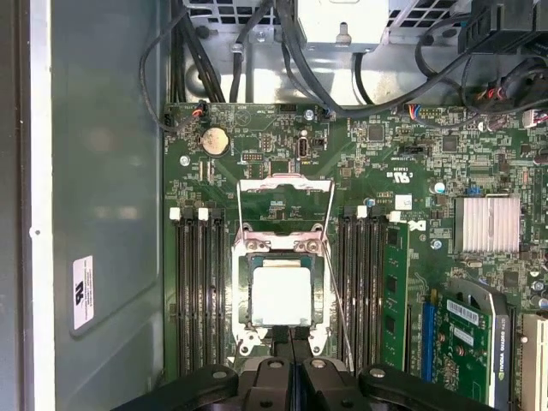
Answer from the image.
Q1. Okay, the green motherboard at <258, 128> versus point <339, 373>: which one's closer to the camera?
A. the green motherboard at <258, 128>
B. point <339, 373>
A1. B

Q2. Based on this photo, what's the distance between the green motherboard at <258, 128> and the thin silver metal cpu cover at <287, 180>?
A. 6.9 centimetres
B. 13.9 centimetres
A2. A

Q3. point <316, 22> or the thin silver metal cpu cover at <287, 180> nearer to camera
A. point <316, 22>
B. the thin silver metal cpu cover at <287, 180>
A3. A

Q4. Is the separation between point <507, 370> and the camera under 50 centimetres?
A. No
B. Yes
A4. B

